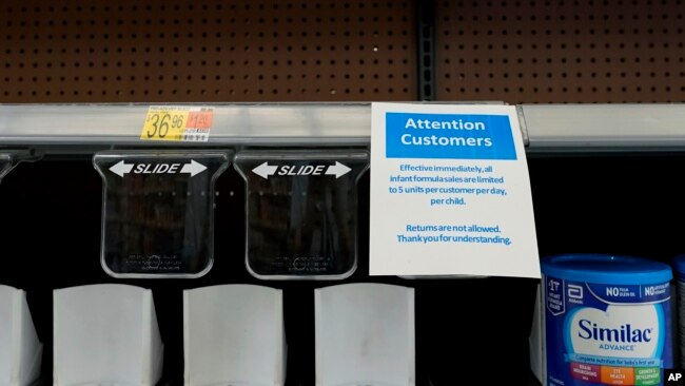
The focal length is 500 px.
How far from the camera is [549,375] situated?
2.36ft

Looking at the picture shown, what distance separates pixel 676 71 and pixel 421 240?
0.89 metres

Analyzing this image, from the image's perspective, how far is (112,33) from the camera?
1128 mm

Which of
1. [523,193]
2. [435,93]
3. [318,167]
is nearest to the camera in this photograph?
[523,193]

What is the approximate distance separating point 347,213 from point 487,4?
0.62 meters

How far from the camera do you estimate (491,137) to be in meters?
0.62

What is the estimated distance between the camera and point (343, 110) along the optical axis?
0.66m

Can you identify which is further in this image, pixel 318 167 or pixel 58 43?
pixel 58 43

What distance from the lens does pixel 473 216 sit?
0.58m

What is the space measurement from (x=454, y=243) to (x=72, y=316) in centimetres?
65

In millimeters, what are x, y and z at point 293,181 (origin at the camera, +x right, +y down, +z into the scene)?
(-80, -18, 817)

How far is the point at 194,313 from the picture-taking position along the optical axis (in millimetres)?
816

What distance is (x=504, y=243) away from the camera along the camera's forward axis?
577 mm

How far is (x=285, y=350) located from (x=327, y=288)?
136 mm

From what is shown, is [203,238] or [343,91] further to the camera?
[343,91]

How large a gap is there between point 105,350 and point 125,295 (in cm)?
9

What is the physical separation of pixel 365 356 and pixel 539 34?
80cm

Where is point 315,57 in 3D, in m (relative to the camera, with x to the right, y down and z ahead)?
(-0.06, -0.30, 1.11)

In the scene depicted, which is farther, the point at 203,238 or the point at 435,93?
the point at 435,93

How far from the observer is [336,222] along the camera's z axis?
2.79 feet

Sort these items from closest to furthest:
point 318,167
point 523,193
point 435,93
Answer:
1. point 523,193
2. point 318,167
3. point 435,93

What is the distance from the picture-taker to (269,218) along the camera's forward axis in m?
0.83

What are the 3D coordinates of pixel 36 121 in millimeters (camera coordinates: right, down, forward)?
(-398, -92, 647)
